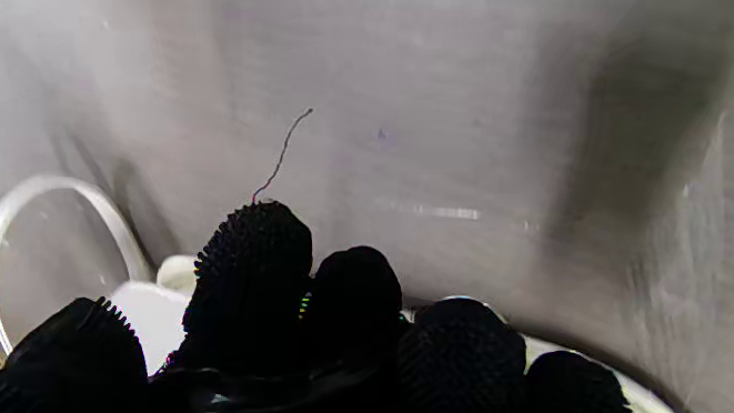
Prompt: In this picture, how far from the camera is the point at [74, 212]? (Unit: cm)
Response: I'd estimate 31.9 centimeters.

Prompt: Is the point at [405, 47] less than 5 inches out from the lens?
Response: no

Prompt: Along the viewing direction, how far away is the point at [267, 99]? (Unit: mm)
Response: Around 190 millimeters.

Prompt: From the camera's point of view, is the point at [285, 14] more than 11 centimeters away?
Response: yes

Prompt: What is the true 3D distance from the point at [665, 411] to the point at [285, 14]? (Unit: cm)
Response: The distance is about 14.0 centimeters.

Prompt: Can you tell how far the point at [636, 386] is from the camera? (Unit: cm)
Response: I'd say 16.5 centimeters.

